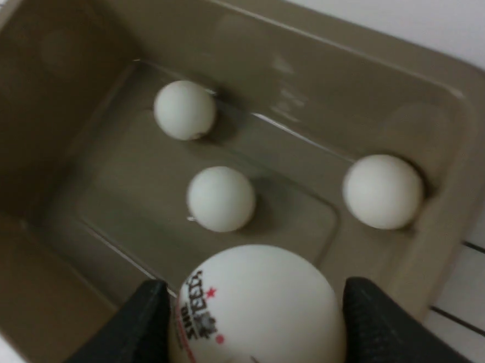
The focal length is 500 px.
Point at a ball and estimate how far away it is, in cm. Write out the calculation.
Pixel: (258, 326)
Edge pixels: (173, 310), (340, 310)
Span in the image = 340 − 173 = 167 px
True span ≈ 3.7 cm
Distance from the camera = focal length × true span ÷ span in the image = 500 × 3.7 ÷ 167 = 11.1 cm
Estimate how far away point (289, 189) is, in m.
0.322
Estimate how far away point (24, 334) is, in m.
0.267
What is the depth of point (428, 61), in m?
0.225
